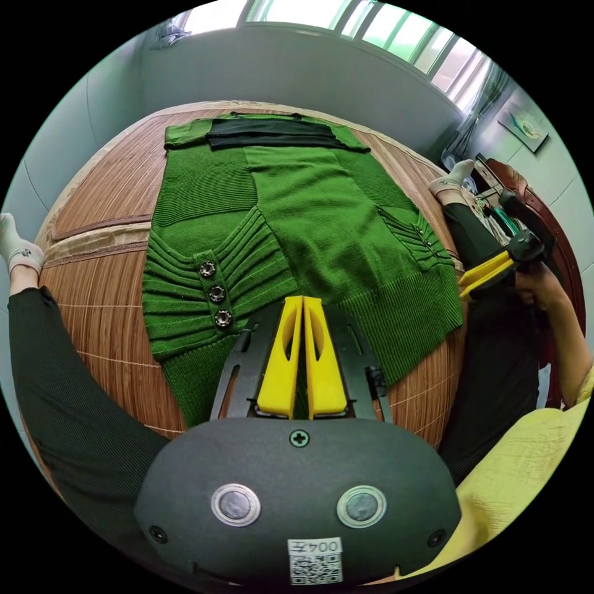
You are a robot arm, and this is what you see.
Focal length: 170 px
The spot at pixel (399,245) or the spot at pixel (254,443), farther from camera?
spot at pixel (399,245)
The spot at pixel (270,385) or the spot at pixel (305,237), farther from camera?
spot at pixel (305,237)
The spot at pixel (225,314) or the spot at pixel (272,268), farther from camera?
spot at pixel (272,268)
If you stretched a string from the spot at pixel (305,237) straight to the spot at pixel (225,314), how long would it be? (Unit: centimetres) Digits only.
13.1
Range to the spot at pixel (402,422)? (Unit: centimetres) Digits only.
18.2
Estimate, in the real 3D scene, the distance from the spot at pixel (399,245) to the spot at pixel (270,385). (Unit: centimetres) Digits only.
28.9
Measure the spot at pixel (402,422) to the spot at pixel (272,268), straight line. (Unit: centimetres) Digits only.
26.9
